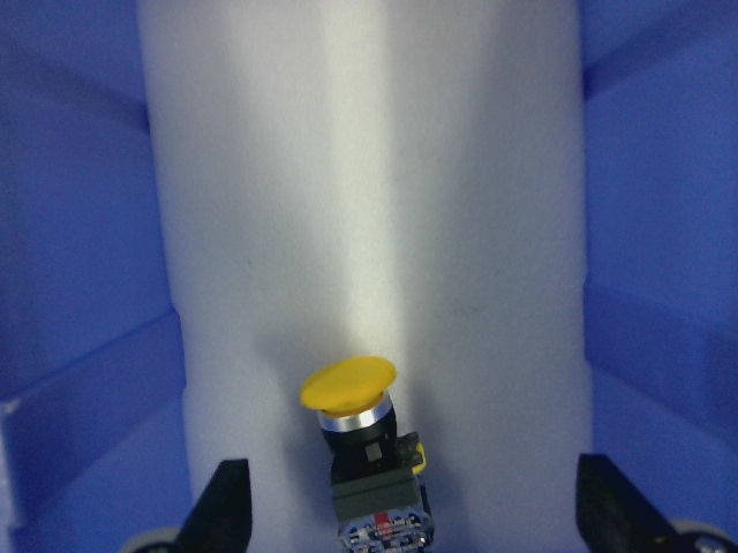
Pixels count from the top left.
what is distance of the yellow button at (352, 392) to the camera
(Unit: cm) Digits only. 20.3
lateral offset of the yellow button at (352, 392) from the gripper fingers, in cm? Digits only. Positive means right. -1.9
Find how much the yellow button at (352, 392) is above or below the end effector axis, per the wrist camera. (Unit: cm) Digits only. Use signs: + is down. -0.9
